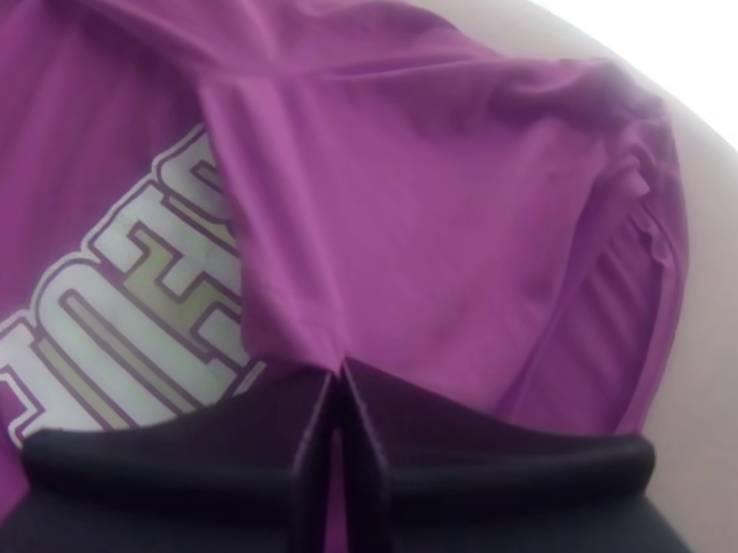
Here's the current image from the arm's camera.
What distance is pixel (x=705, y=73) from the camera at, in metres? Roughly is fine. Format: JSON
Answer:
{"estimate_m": 0.31}
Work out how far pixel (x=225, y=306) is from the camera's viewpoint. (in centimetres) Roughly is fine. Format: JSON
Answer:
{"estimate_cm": 15}
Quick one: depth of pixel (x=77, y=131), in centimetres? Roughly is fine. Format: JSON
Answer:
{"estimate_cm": 17}
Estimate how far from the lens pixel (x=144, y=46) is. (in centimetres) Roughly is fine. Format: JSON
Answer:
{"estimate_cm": 20}
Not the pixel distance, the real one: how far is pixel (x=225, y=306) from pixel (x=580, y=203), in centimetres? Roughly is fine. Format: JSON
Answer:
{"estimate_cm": 15}
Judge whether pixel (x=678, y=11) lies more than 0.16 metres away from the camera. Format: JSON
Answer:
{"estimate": true}
